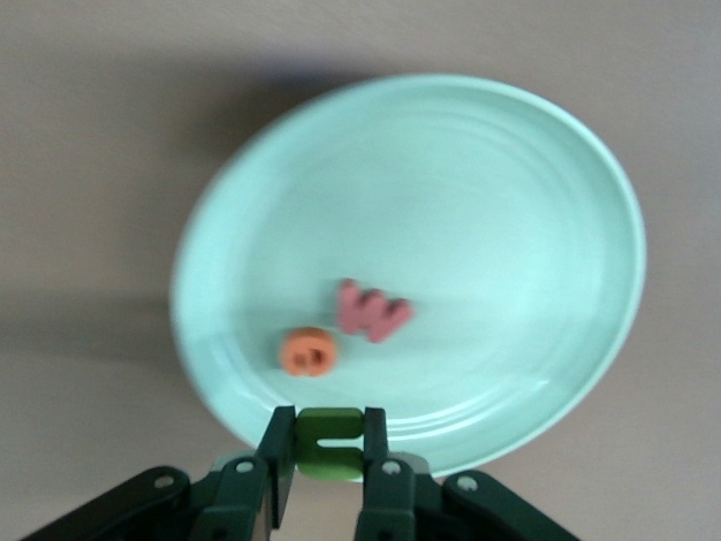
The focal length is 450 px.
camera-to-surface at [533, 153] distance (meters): 0.181
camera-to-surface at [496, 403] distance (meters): 0.236
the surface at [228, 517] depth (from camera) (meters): 0.092
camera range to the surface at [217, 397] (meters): 0.198
